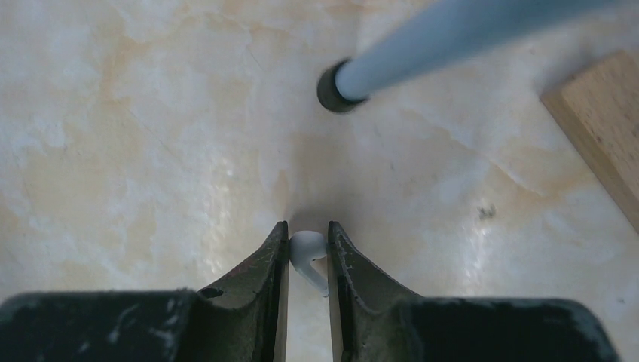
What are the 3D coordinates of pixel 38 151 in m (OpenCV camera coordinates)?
(-0.150, -0.017, 0.171)

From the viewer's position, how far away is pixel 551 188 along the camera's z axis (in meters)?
0.134

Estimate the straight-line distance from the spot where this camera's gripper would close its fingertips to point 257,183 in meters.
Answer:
0.033

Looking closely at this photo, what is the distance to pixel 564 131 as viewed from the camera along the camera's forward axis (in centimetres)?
13.0

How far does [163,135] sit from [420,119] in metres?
0.121

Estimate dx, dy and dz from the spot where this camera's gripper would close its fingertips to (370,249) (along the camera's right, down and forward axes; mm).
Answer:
(27, 10, 1)

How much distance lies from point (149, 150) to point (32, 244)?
0.306ft

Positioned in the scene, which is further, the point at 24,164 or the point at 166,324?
the point at 24,164

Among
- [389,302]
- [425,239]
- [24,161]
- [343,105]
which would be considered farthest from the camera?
[24,161]

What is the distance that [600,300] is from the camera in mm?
137

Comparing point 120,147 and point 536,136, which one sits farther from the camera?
point 120,147

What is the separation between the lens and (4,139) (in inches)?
6.82

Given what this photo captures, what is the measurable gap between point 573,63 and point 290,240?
0.130m

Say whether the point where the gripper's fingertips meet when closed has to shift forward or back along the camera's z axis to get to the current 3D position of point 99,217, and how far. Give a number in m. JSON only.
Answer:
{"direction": "forward", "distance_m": 0.021}

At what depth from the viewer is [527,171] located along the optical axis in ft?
0.443

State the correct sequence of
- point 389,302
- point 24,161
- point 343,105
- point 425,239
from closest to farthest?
point 389,302
point 343,105
point 425,239
point 24,161

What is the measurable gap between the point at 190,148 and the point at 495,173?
5.47 inches

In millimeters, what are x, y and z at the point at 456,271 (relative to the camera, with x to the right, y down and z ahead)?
(61, 40, 145)

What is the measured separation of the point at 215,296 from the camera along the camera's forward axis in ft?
0.222

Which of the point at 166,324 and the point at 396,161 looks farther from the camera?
the point at 396,161

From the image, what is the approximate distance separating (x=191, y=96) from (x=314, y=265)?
99 millimetres

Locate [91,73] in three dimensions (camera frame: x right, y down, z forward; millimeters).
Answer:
(-114, -54, 160)

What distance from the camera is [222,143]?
0.154 meters

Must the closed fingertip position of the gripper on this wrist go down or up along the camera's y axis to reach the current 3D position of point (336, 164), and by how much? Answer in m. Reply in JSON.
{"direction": "up", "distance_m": 0.029}

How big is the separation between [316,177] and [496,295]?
0.096 meters

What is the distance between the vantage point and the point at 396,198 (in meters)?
0.145

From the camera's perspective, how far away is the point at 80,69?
16.1cm
